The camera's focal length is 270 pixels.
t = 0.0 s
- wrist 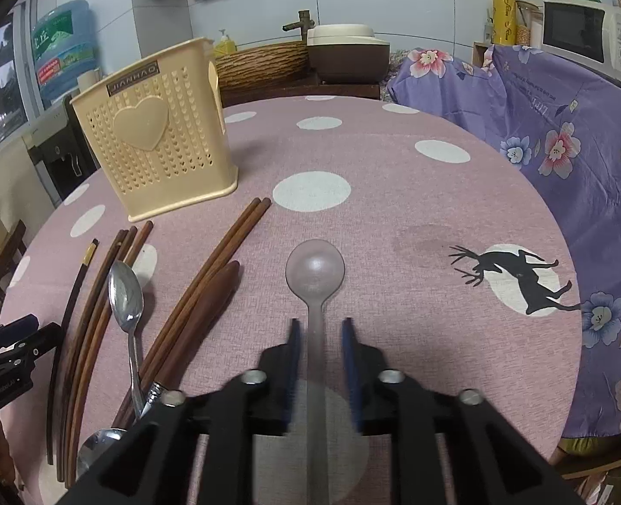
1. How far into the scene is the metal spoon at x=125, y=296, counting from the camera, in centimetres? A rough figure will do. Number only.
14
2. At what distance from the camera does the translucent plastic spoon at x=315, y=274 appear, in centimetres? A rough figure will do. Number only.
16
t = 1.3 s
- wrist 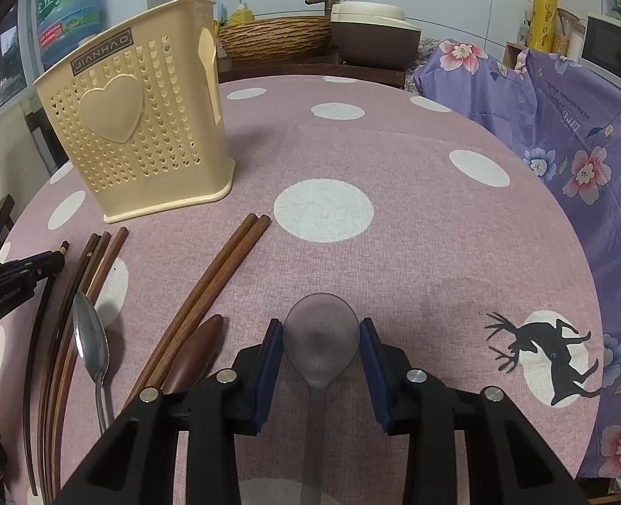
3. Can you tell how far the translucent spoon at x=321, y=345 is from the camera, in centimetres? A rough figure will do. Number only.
11
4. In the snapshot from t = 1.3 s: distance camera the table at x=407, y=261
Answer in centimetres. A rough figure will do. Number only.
15
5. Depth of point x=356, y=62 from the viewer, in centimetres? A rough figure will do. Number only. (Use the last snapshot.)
54
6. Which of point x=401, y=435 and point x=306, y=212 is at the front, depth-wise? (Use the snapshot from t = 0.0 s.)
point x=401, y=435
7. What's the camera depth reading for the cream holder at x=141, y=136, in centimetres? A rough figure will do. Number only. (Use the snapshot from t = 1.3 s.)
15
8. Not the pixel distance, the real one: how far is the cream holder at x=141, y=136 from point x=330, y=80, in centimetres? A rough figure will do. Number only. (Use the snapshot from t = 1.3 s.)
40
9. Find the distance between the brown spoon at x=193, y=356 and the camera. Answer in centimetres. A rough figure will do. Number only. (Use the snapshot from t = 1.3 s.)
11
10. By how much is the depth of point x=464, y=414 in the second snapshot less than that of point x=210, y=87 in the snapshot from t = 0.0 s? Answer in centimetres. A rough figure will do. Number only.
12
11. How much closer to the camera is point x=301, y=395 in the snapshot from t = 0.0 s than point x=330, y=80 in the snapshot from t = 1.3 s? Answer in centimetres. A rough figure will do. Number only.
31
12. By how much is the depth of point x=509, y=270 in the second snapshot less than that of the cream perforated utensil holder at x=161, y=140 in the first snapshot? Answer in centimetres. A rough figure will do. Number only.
5
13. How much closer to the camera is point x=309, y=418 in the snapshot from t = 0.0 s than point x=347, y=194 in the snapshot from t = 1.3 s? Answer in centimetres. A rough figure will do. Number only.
9
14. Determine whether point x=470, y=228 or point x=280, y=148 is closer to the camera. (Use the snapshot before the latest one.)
point x=470, y=228
